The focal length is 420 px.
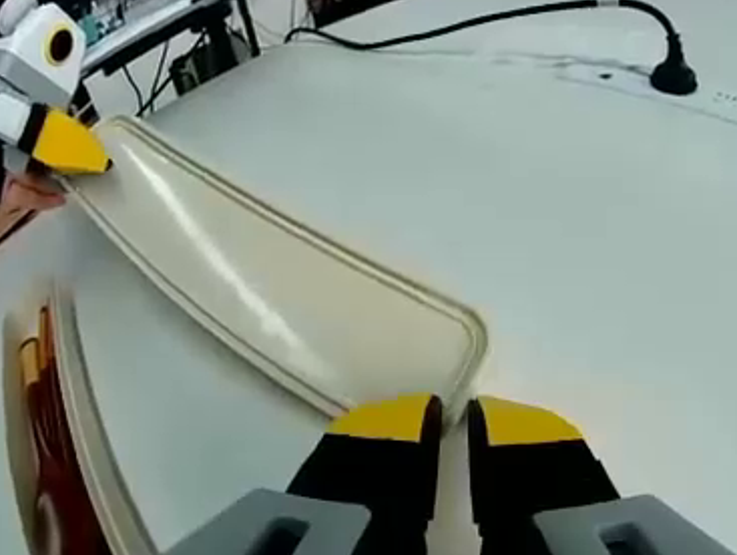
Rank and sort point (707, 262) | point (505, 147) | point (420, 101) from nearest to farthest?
point (707, 262) → point (505, 147) → point (420, 101)

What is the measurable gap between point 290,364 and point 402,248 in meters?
0.07

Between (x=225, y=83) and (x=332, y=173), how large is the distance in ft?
1.13

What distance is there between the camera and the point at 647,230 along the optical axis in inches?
5.78

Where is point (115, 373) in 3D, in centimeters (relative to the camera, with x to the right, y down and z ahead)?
(-12.6, 5.1, 17.9)

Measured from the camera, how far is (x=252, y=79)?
0.45 m

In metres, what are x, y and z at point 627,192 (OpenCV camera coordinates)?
(0.118, -0.037, 0.165)

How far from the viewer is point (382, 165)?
0.769 feet

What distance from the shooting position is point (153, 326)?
0.19 meters

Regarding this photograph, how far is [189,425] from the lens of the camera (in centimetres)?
14.9

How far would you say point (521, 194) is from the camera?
0.19 m

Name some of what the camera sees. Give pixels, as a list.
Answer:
- case (45, 473)
- clear lid (292, 298)

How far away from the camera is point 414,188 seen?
0.21 metres

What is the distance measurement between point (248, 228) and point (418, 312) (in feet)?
0.27

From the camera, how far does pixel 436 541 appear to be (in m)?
0.10

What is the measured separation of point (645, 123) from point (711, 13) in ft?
1.22

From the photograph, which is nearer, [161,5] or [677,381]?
[677,381]

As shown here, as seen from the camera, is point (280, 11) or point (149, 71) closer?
point (149, 71)
